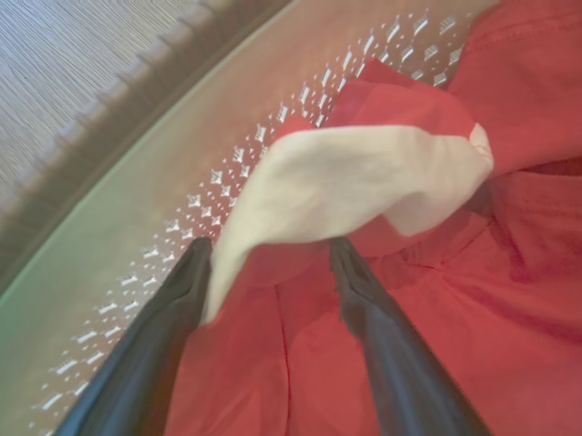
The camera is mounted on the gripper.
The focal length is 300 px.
* **range to the spot at pixel <85, 93> (cm):** 24.7
* **the spot at pixel <30, 208> z-depth (cm):** 22.7
* **sensor-to-spot at pixel <101, 66> distance (cm):** 25.3
* **the spot at pixel <30, 100> depth (from camera) (cm):** 24.5
* **camera range to the spot at pixel <62, 149> (cm):** 23.7
* **the spot at pixel <117, 65> range from camera (cm):** 25.4
* **range the spot at pixel <62, 149> to the spot at pixel <101, 66> (cm):** 8.5
